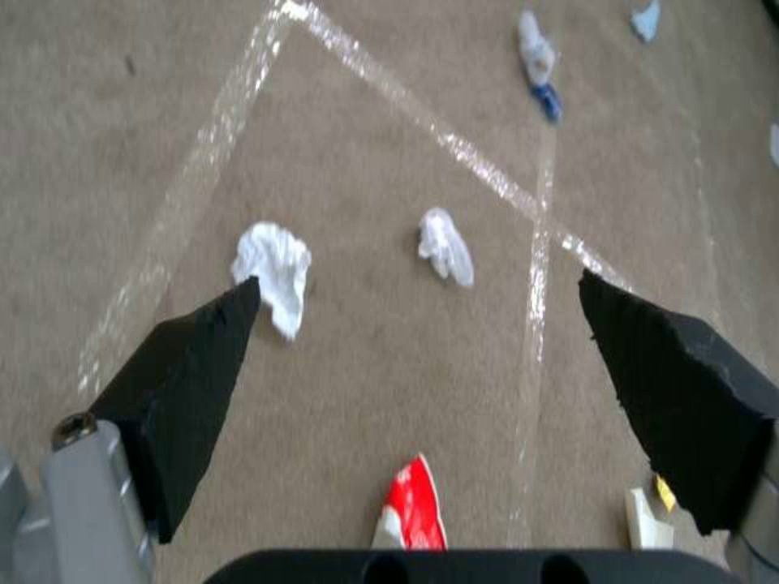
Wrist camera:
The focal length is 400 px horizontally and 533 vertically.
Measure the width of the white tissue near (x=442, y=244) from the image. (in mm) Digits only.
61
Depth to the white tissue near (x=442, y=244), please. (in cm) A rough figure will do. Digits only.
59
